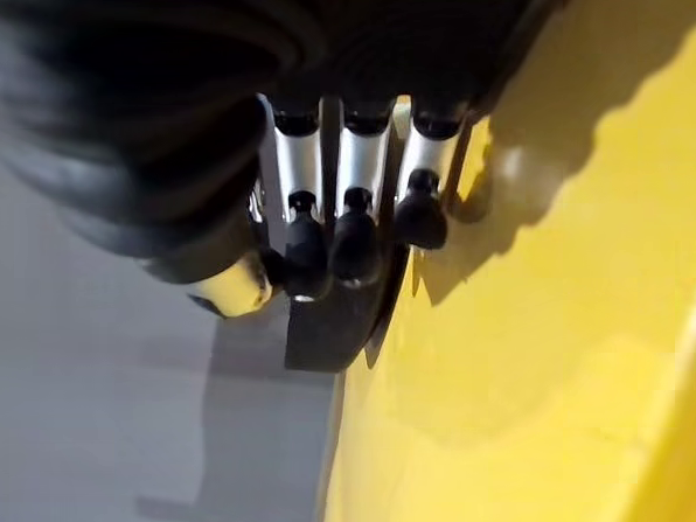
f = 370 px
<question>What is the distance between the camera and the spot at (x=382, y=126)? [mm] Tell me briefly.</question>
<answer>Seen from the camera, the spot at (x=382, y=126) lies at a depth of 96 millimeters.</answer>
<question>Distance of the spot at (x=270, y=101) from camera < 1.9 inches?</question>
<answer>no</answer>
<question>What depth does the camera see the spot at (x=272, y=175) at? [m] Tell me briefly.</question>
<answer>Along the camera's viewing axis, the spot at (x=272, y=175) is 0.146 meters out.</answer>
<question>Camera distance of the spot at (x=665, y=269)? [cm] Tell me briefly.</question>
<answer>The range from the camera to the spot at (x=665, y=269) is 4.7 centimeters.</answer>
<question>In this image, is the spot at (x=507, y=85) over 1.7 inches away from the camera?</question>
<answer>yes</answer>
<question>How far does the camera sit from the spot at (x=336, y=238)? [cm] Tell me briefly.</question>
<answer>The distance from the camera to the spot at (x=336, y=238) is 10.1 centimeters.</answer>
